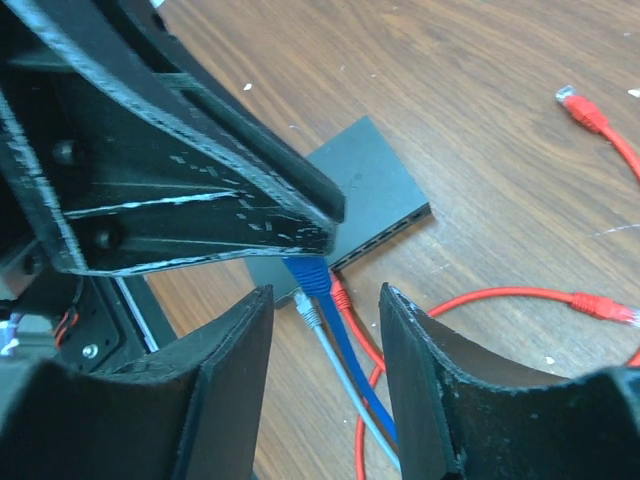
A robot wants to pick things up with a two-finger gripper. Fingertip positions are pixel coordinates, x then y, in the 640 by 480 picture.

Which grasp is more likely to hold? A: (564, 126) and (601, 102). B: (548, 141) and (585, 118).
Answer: A

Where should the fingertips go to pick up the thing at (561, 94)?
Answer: [[562, 128], [606, 103]]

